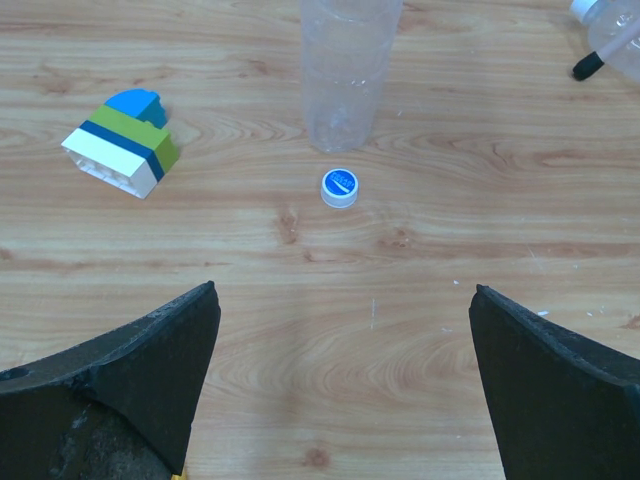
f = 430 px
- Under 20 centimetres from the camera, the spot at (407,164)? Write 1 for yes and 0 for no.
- 0
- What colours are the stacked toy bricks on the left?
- White, dark blue, green and light blue
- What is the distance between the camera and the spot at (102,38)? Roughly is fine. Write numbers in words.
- forty-four centimetres
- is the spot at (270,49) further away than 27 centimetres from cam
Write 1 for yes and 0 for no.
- 1
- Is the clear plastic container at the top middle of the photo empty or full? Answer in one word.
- Empty
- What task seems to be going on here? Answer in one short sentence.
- The gripper seems to be moving in to pick up a small round cap from the table.
